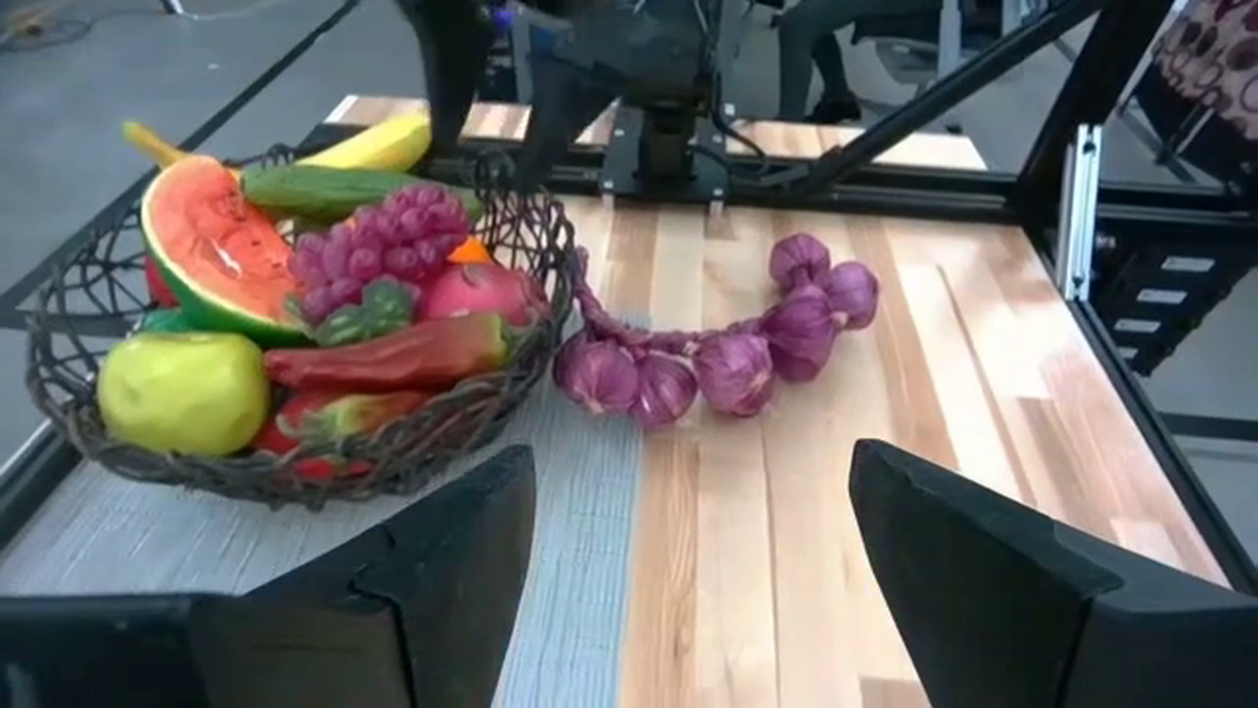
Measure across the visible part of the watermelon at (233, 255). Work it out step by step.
Physical size ≈ 6.9 cm
Endpoints: (174, 291), (277, 230)
Size in the image = √((277 - 174)² + (291 - 230)²) = 120 px
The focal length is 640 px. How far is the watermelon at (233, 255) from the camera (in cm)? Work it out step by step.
Distance from the camera = focal length · physical size / size in the image = 640 · 6.9 / 120 = 36.8 cm
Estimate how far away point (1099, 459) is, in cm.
44.4
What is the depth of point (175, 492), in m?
0.40
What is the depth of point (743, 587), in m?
0.37
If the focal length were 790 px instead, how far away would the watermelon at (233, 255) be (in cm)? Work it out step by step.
Distance from the camera = focal length · physical size / size in the image = 790 · 6.9 / 120 = 45.4 cm
